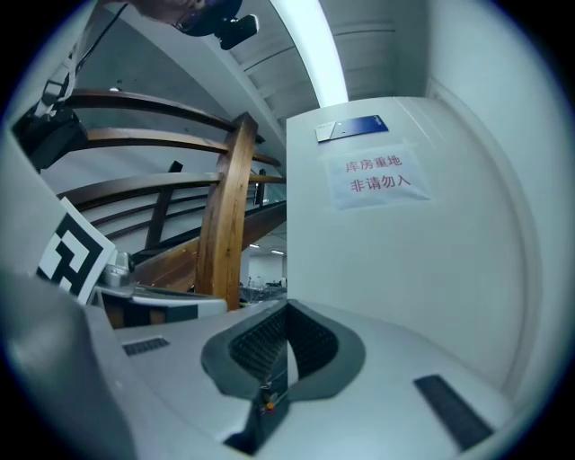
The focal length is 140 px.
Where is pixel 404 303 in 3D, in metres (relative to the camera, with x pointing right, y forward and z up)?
(0.284, 0.248, -0.179)

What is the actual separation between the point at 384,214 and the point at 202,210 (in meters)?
2.197

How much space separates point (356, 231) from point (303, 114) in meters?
0.640

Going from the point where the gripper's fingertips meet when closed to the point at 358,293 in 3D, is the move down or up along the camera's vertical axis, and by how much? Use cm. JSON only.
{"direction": "down", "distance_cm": 10.6}

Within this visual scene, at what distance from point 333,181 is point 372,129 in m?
0.279

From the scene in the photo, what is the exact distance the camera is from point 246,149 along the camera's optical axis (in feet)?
2.458

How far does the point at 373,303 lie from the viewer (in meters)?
0.281

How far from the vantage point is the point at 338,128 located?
1.487 ft

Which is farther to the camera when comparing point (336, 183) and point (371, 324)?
point (336, 183)

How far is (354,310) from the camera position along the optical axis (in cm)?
29.4

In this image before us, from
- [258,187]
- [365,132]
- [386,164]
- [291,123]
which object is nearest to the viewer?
[386,164]

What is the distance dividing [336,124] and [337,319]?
652mm

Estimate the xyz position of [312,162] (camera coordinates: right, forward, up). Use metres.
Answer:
(0.086, 0.461, 0.248)

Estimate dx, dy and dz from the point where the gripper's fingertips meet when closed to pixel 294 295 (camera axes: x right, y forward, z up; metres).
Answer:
(0.023, 0.259, -0.132)

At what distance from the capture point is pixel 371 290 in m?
0.291

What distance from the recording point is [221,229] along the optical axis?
1.769ft

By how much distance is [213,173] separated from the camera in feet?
1.889

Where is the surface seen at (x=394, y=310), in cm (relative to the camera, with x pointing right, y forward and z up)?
(26.0, 25.3, -19.6)

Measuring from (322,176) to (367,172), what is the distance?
0.474ft

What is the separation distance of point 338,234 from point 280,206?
114.6 cm

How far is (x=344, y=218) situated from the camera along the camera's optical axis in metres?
0.366

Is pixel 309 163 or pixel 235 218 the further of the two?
pixel 235 218

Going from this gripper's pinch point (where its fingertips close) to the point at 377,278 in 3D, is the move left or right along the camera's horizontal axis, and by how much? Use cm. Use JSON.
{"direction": "right", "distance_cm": 22.9}

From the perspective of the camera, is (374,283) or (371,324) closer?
(371,324)

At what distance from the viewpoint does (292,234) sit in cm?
41.8

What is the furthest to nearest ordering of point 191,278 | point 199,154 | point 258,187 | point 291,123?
point 258,187
point 199,154
point 291,123
point 191,278

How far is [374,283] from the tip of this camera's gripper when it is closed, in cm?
30.0
